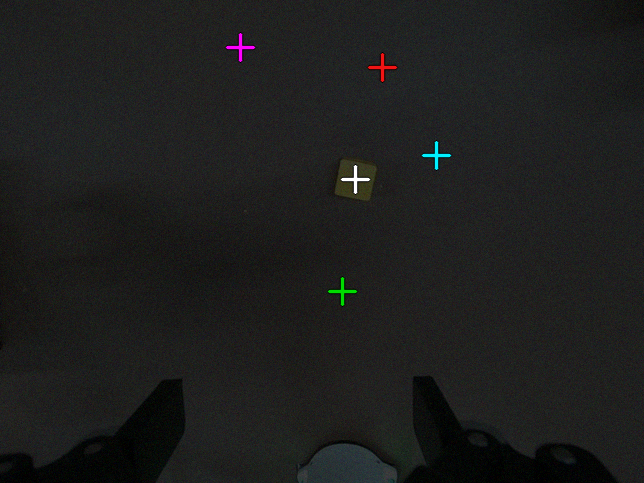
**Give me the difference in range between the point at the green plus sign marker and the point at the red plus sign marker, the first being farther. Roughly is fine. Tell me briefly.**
Close to 10 cm.

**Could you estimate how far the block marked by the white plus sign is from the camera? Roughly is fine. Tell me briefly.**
Estimated at 53 cm.

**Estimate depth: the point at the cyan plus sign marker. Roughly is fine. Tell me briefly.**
Estimated at 55 cm.

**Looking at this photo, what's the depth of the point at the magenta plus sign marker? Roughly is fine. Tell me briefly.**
54 cm.

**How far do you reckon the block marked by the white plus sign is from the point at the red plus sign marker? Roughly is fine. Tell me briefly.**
16 cm

